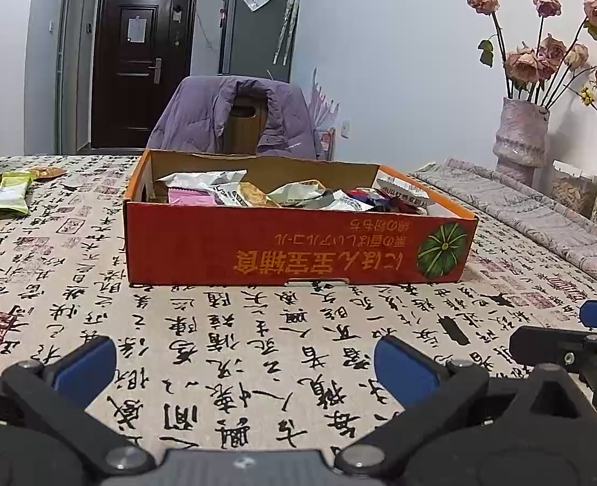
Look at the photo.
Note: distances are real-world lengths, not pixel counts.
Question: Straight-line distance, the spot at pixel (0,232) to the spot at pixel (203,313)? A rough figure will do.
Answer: Approximately 26 centimeters.

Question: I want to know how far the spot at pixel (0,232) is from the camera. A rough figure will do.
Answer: The camera is 35 centimeters from the spot at pixel (0,232).

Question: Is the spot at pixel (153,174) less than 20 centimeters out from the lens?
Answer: No

